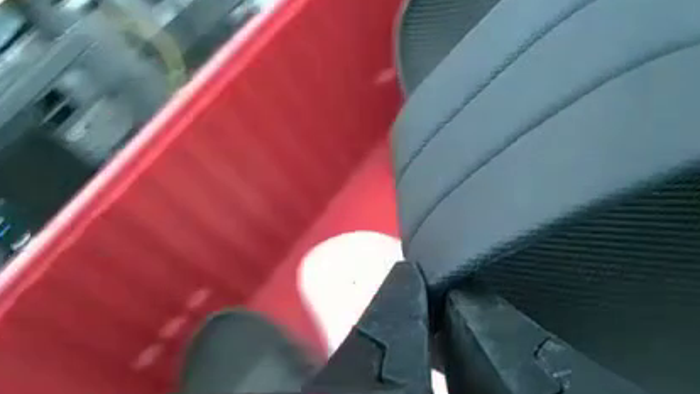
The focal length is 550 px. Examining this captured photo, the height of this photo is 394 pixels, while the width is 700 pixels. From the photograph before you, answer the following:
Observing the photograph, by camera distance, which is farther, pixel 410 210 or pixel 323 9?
pixel 323 9

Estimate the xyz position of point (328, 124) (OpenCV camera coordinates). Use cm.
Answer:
(-1.9, -7.0, 53.0)

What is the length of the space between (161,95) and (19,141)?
2.548ft

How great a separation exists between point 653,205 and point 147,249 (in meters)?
0.395

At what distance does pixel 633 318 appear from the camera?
4.97 inches

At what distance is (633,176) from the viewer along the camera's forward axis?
0.080m

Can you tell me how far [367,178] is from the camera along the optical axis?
57.7 centimetres

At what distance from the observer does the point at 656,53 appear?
0.086m

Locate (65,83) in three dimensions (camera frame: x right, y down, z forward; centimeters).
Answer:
(-130.3, -52.2, 258.3)

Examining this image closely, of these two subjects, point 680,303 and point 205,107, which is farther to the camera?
point 205,107

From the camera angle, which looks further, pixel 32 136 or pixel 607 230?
pixel 32 136

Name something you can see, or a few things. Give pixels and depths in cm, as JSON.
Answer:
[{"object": "wide ribbed strap", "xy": [636, 66], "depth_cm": 8.6}]

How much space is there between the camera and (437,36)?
0.400 ft

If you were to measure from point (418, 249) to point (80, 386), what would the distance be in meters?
0.418

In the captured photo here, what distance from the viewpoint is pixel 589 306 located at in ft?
0.417

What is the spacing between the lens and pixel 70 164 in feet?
7.128

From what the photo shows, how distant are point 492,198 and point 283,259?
0.475 meters

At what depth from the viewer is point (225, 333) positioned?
1.276 ft
